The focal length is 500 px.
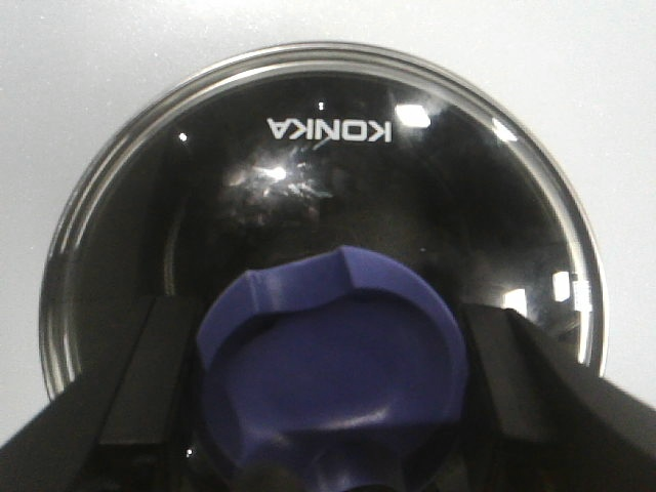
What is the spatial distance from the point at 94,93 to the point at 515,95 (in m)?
0.20

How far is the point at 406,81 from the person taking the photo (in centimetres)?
15.0

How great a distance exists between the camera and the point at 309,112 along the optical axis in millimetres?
150

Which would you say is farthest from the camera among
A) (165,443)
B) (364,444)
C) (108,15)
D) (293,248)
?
(108,15)

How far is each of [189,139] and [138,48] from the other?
114 millimetres

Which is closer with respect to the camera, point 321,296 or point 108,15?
point 321,296

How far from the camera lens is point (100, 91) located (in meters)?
0.24

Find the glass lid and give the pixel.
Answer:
(328,174)

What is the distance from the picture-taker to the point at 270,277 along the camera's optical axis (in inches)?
4.29

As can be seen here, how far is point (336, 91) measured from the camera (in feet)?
0.49

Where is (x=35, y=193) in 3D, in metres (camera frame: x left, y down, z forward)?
(0.141, -0.014, 0.243)

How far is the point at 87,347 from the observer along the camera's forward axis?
0.519 feet

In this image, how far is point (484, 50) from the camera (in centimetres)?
24.2

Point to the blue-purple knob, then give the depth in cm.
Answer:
(338, 349), 11.2 cm

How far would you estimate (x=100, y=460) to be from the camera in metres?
0.07

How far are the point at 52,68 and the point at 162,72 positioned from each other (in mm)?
51

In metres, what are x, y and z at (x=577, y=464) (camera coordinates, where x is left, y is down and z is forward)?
(-0.037, 0.036, 0.076)

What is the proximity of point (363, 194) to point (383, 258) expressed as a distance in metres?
0.04

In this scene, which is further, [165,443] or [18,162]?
[18,162]
